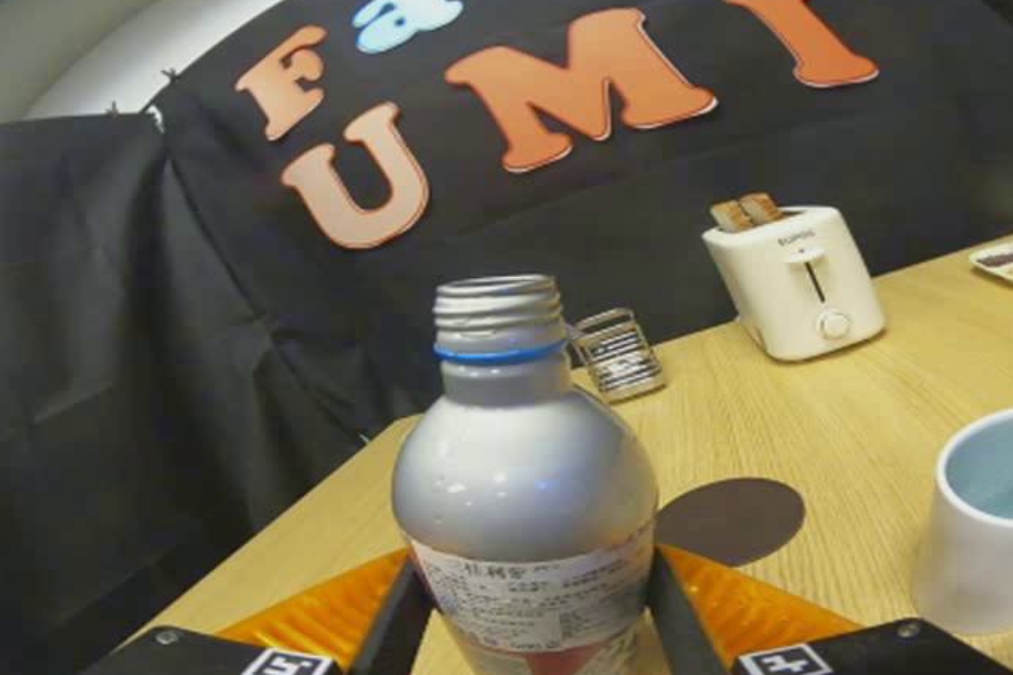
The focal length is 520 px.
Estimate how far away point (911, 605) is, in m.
0.145
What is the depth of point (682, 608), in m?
0.105
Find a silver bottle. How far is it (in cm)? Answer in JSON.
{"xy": [525, 496], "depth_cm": 10.0}
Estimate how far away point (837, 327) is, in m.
0.395
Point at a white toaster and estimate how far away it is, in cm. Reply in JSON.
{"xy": [796, 280], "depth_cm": 40.7}
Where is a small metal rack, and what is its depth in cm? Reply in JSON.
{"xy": [618, 352], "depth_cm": 51.8}
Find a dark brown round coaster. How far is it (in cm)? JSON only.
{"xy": [728, 520], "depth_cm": 26.5}
